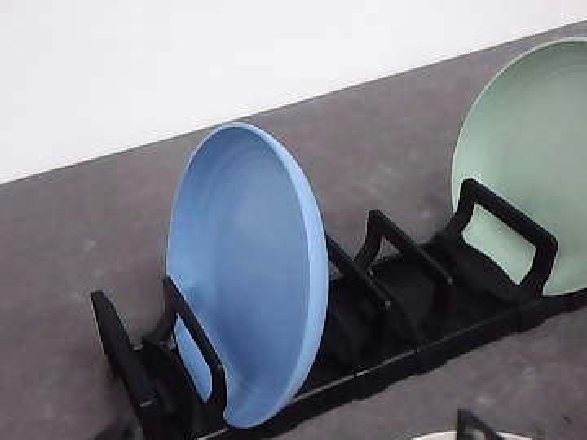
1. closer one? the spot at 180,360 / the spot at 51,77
spot at 180,360
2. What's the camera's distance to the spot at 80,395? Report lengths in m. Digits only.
0.538
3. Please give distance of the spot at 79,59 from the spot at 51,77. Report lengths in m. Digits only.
0.033
